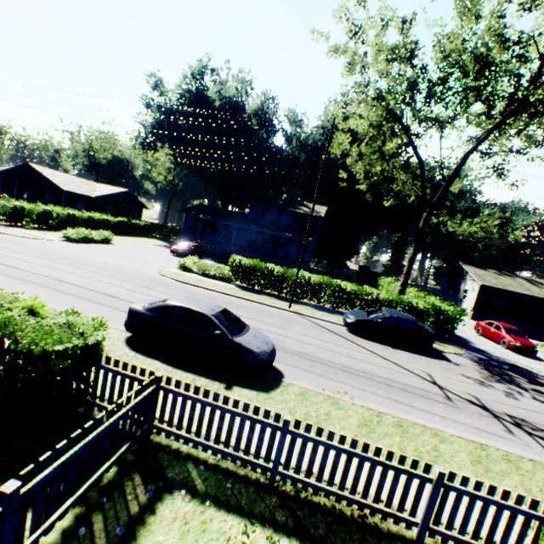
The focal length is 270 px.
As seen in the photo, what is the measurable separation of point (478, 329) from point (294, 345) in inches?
819

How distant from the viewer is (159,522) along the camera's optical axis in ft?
12.6

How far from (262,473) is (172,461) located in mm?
1614

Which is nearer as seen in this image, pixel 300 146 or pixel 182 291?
pixel 182 291

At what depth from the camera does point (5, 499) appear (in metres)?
2.64

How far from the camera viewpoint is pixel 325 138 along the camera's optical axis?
56.3 m

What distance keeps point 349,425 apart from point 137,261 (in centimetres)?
2059

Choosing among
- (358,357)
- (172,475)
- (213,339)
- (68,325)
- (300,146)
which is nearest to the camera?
(172,475)

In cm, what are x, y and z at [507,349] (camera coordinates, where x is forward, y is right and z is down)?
(2050, 1771, 586)

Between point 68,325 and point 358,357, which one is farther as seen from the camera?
point 358,357

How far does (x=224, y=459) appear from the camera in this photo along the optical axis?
16.6 ft

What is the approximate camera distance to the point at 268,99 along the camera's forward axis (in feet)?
221

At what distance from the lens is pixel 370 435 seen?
664 cm

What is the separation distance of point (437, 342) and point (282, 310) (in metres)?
10.2

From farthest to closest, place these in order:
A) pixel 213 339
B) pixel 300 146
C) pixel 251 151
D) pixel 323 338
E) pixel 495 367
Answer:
pixel 300 146, pixel 251 151, pixel 495 367, pixel 323 338, pixel 213 339

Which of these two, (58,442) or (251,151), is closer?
(58,442)

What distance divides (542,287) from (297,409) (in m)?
41.1

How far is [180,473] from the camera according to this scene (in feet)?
15.3

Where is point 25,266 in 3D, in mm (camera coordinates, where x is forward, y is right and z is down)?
(14211, -12856, -289)

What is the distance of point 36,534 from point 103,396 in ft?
7.99

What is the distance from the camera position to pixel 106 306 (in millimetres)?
11320

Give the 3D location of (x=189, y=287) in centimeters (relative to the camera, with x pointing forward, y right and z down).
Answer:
(1758, -536, 102)

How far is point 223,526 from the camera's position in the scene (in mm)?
3980
